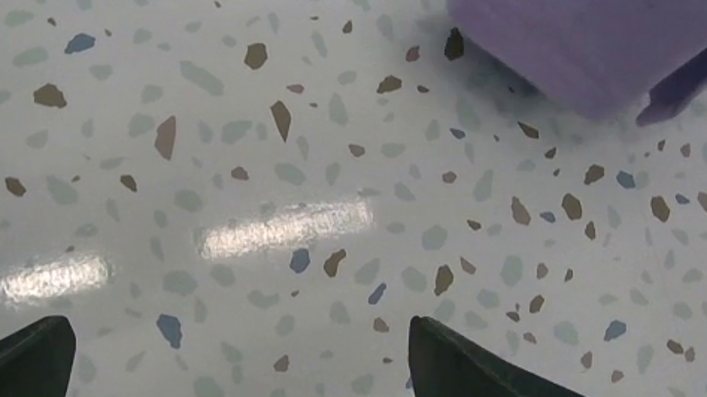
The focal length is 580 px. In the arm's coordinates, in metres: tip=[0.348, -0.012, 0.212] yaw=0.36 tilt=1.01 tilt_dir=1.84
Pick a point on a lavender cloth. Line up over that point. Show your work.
Lavender cloth: pixel (610, 5)
Spot straight below the gripper: (203, 328)
Offset right in the picture ~ 0.215 m
Offset up in the picture ~ 0.174 m
Picture right, in the arm's axes = (cos(yaw), sin(yaw)) = (cos(0.36), sin(0.36)) = (0.936, 0.352)
Picture up, in the arm's axes = (-sin(yaw), cos(yaw)) = (-0.352, 0.936)
Move = offset right * picture right + offset up * picture up = 0.215 * (0.936, 0.352) + 0.174 * (-0.352, 0.936) = (0.140, 0.239) m
Goal = tip + move = (0.348, -0.012) + (0.140, 0.239) = (0.488, 0.227) m
Distance to move = sqrt(0.140**2 + 0.239**2) = 0.277 m
Already lined up (within 0.02 m)? 0.277 >= 0.02, so no
